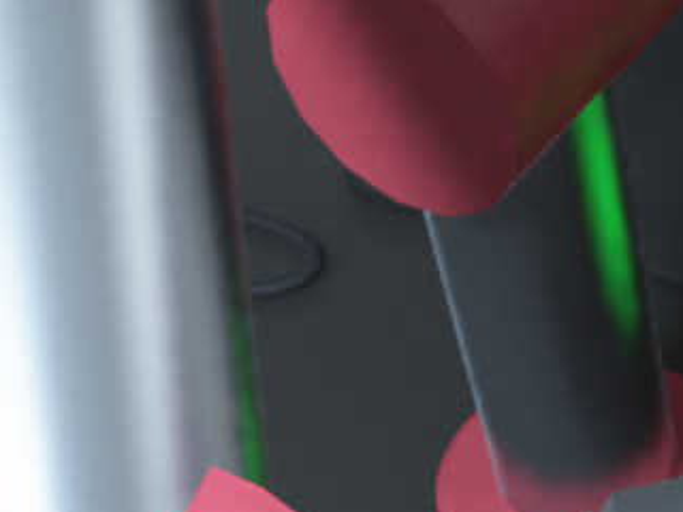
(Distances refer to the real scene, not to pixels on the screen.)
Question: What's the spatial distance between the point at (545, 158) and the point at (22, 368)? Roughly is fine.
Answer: 21 cm.

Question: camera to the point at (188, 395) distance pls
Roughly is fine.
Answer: 25 cm.

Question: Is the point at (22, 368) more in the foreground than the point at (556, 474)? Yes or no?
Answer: Yes.

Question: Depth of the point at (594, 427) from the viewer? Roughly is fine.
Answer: 48 cm.

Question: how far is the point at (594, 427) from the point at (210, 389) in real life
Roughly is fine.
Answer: 25 cm.

